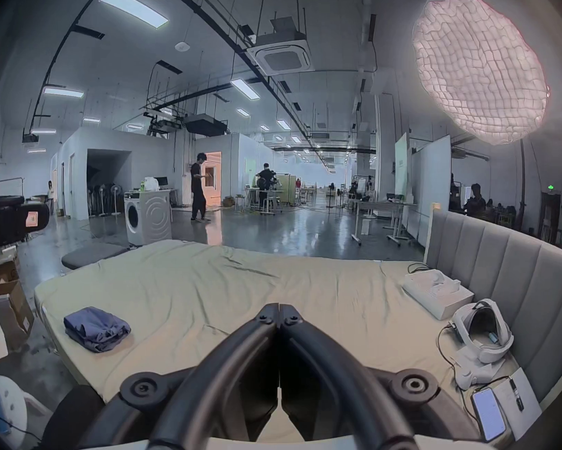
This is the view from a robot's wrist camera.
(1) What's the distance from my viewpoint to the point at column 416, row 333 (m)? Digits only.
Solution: 0.478
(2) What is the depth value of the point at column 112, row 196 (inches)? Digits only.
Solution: 203.9
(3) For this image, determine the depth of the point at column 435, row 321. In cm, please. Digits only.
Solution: 51.3
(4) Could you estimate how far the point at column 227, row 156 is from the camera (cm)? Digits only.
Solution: 728.8
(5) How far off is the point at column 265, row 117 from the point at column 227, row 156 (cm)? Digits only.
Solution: 223.1
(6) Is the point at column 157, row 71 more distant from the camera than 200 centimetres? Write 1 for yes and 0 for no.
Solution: 1
